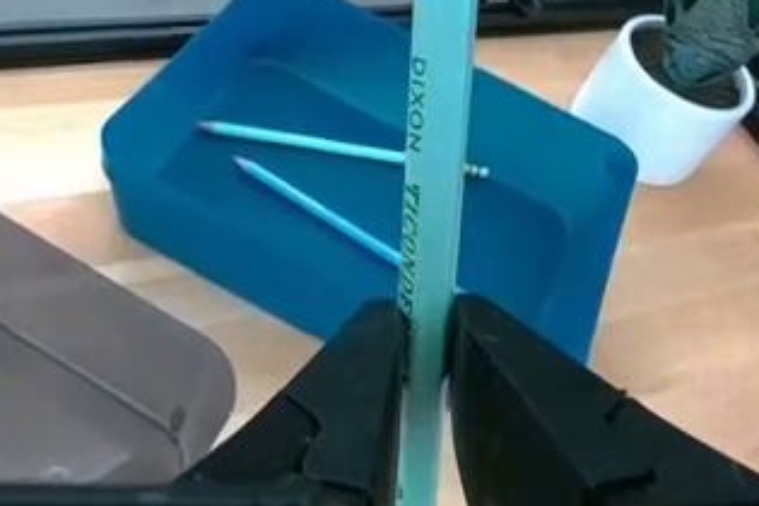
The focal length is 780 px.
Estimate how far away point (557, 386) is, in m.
0.075
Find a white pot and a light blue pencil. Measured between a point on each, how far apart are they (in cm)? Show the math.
White pot: at (671, 128), depth: about 50.7 cm
Light blue pencil: at (220, 128), depth: about 46.9 cm
Gap in the image plane: about 28.8 cm
Depth gap = 50.7 - 46.9 = 3.8 cm
Distance = sqrt(gap in the image plane^2 + depth gap^2) = sqrt(28.8^2 + 3.8^2) = 29.0 cm
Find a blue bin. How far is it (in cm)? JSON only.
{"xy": [295, 61], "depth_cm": 52.0}
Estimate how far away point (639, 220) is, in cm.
52.7
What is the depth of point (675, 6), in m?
0.475
